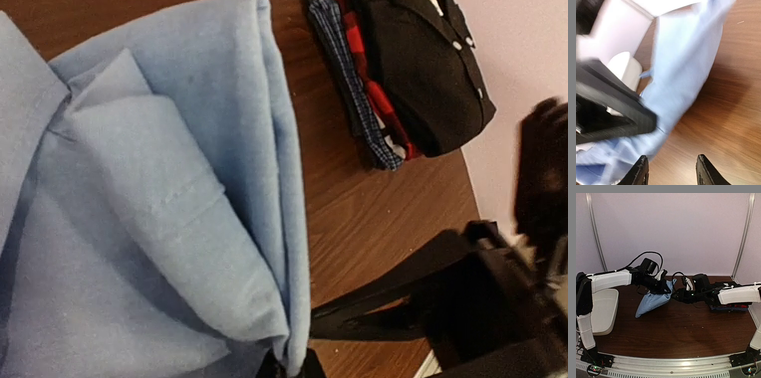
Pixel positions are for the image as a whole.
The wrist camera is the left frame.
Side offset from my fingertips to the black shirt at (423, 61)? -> My estimate is 14 cm to the right.
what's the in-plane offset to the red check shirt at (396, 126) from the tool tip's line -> 11 cm to the right and 1 cm up.
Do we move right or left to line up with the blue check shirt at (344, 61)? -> Hmm, right.
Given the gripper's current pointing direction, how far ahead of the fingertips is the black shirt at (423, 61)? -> 29 cm or so.
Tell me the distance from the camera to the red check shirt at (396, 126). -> The depth is 32 cm.
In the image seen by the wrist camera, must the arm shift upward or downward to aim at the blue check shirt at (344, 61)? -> Nudge it up.
